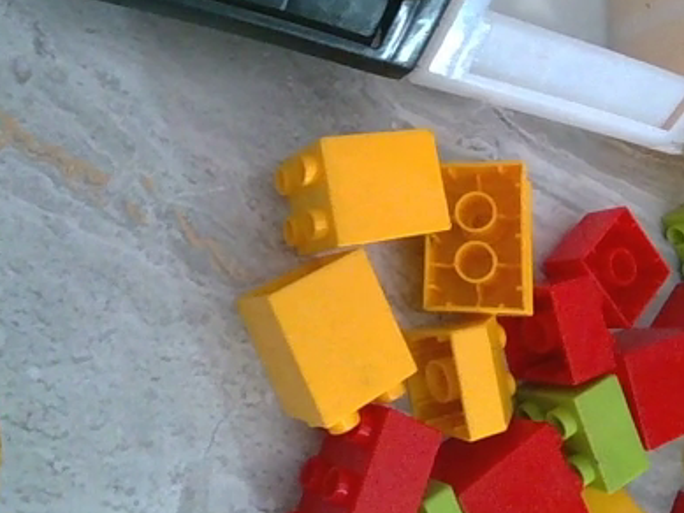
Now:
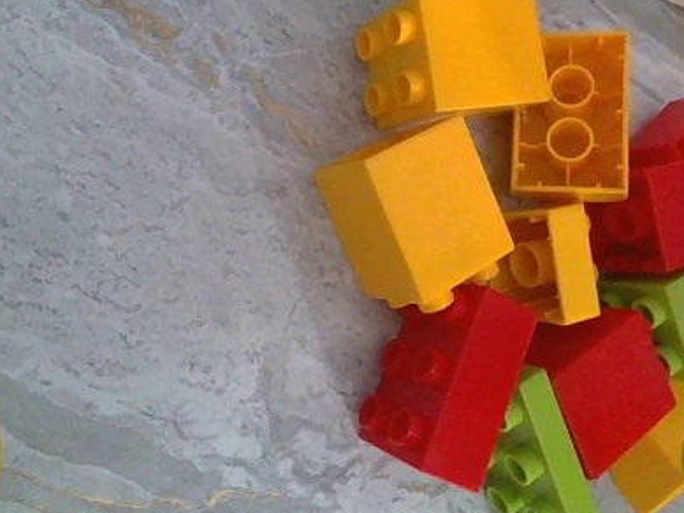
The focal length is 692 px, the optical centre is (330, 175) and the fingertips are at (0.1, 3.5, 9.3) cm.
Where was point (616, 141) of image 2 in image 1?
[517, 262]
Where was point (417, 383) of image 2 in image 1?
[326, 502]
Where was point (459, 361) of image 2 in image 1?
[364, 480]
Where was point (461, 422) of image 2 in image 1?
out of view
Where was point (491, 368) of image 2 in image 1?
[394, 487]
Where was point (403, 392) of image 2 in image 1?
[318, 510]
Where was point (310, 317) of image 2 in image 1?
[232, 437]
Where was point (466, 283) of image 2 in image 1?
[372, 405]
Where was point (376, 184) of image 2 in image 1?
[280, 317]
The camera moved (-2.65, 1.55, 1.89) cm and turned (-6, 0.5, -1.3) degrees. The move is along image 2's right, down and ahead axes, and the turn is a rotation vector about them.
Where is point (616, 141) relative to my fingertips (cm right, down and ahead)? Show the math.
In image 1: (517, 262)
Lens distortion: small
Corrected for the turn = (517, 262) rotated by (6, -0.5, 1.3) degrees = (508, 193)
Shift in x = 508 − 616 = -108 px
Pixels from centre = 508 − 330 = 178 px
Depth = (focal length × move right − pixels from centre × move ahead) ÷ shift = (692 × (-2.65) − 178 × 1.89) ÷ (-108) = (-1833.8 − 336.42) ÷ (-108) = -2170.22 ÷ (-108) = 20.1 cm
Right of the camera = (x − centre x) × depth ÷ focal length = (616 − 330) × 20.1 ÷ 692 = 8.3 cm
Down from the camera = (y − centre y) × depth ÷ focal length = (141 − 175) × 20.1 ÷ 692 = -1.0 cm
Offset = (right, down, depth) − fingertips = (8.3, -1.0, 20.1) − (0.1, 3.5, 9.3) = (8.2, -4.5, 10.8) cm
Is that point where the fingertips would close? no
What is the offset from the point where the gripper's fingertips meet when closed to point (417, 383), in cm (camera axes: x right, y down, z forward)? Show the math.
In image 1: (326, 502)
Lens distortion: small
Corrected for the turn = (326, 502) rotated by (6, -0.5, 1.3) degrees = (314, 417)
Shift in x = 314 − 417 = -103 px
Pixels from centre = 314 − 330 = -16 px
Depth = (focal length × move right − pixels from centre × move ahead) ÷ shift = (692 × (-2.65) − (-16) × 1.89) ÷ (-103) = (-1833.8 − (-30.24)) ÷ (-103) = -1803.56 ÷ (-103) = 17.5 cm
Right of the camera = (x − centre x) × depth ÷ focal length = (417 − 330) × 17.5 ÷ 692 = 2.2 cm
Down from the camera = (y − centre y) × depth ÷ focal length = (383 − 175) × 17.5 ÷ 692 = 5.3 cm
Offset = (right, down, depth) − fingertips = (2.2, 5.3, 17.5) − (0.1, 3.5, 9.3) = (2.1, 1.8, 8.2) cm
Is that point where the fingertips would close? no
